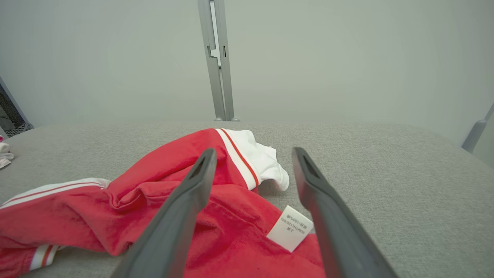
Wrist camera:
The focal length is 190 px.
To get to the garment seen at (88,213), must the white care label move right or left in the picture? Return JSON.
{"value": "left"}
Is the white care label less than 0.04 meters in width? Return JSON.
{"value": true}
